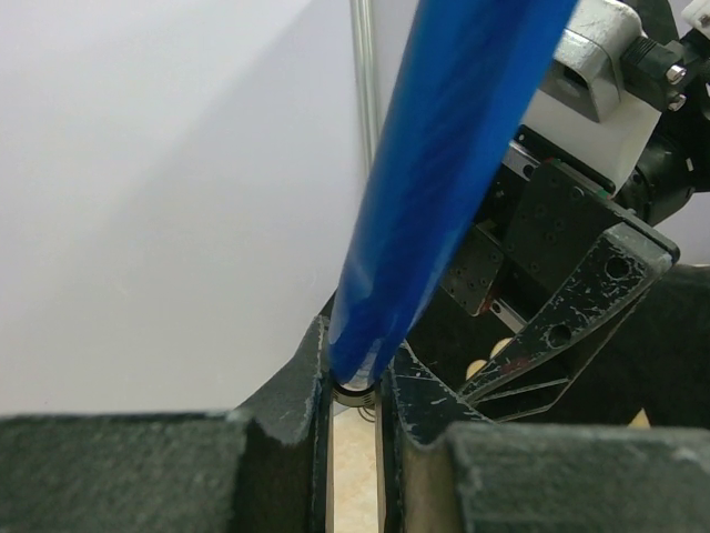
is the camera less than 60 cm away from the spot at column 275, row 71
nope

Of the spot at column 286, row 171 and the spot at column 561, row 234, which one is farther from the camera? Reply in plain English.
The spot at column 286, row 171, it's more distant.

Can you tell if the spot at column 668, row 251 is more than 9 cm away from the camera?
yep

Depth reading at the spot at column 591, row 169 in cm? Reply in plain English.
Its depth is about 19.0 cm.

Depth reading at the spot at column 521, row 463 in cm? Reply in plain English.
The camera is 3.8 cm from the spot at column 521, row 463.

